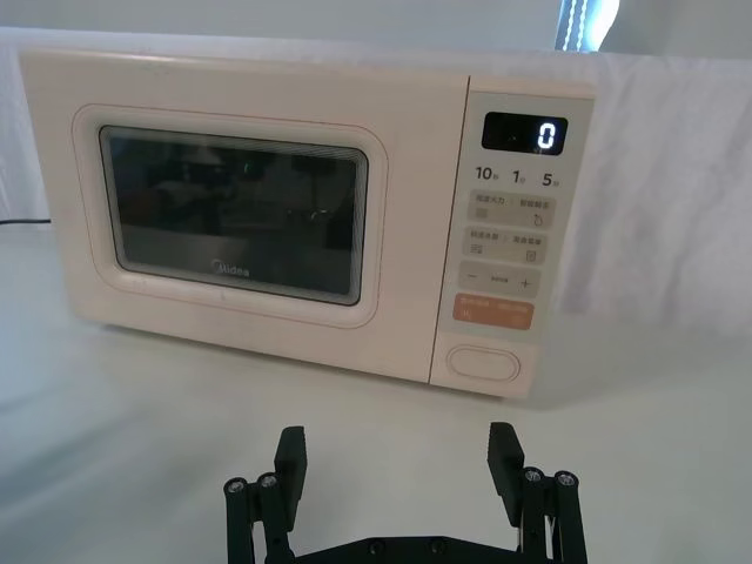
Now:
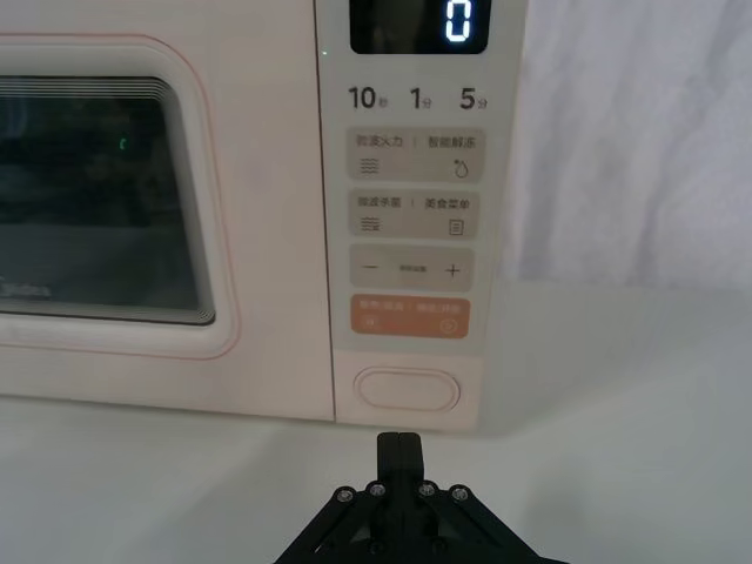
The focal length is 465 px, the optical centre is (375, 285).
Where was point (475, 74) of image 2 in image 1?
[553, 166]
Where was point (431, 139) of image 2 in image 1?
[522, 201]
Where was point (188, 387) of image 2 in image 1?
[330, 348]
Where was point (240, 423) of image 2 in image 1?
[358, 380]
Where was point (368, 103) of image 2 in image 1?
[486, 177]
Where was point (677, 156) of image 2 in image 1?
[700, 225]
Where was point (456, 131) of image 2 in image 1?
[538, 197]
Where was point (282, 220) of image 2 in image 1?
[420, 241]
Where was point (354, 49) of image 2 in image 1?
[483, 146]
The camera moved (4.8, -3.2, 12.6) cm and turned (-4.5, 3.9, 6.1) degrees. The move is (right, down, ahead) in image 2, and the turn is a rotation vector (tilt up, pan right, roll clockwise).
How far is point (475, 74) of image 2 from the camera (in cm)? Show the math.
Same point in image 1: (553, 166)
Lens distortion: small
Corrected for the turn = (553, 166) rotated by (4.5, -3.9, -6.1) degrees = (506, 113)
Parallax in y = 113 − 74 = 39 px
Pixels from centre = 113 − 285 = -172 px
Depth = (focal length × move down − pixels from centre × move ahead) ÷ parallax = (465 × (-3.2) − (-172) × 12.6) ÷ 39 = (-1488 − (-2167.2)) ÷ 39 = 679.2 ÷ 39 = 17.4 cm
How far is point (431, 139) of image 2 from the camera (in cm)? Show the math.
Same point in image 1: (522, 201)
Lens distortion: small
Corrected for the turn = (522, 201) rotated by (4.5, -3.9, -6.1) degrees = (479, 151)
Parallax in x = 479 − 431 = 48 px
Pixels from centre = 479 − 375 = 104 px
Depth = (focal length × move right − pixels from centre × move ahead) ÷ parallax = (465 × 4.8 − 104 × 12.6) ÷ 48 = (2232 − 1310.4) ÷ 48 = 921.6 ÷ 48 = 19.2 cm
